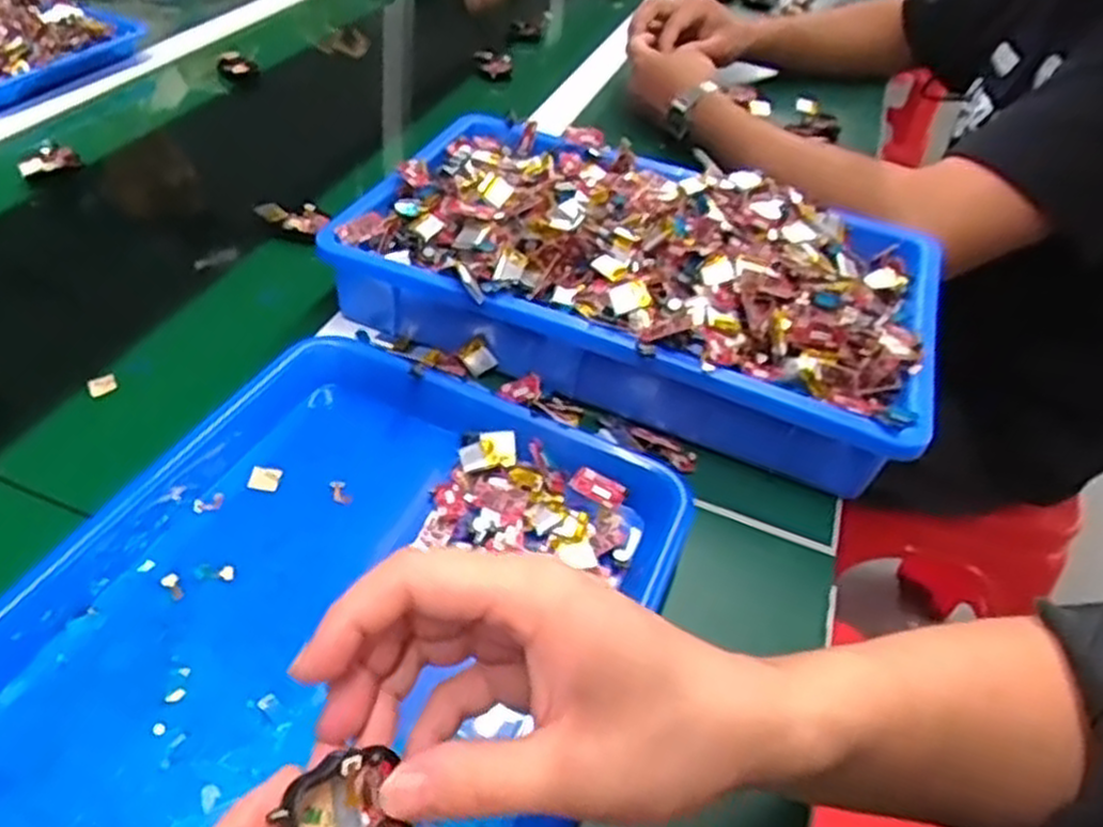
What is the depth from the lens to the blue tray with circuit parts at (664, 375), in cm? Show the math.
Edges: (341, 313), (936, 364)
Physical size across the view ≈ 40.8 cm
Size in pixels = √((936 - 341)² + (364 - 313)²) = 597 px
Focal length ≈ 830 px
Distance = focal length · physical size / size in pixels = 830 · 40.8 / 597 = 56.7 cm
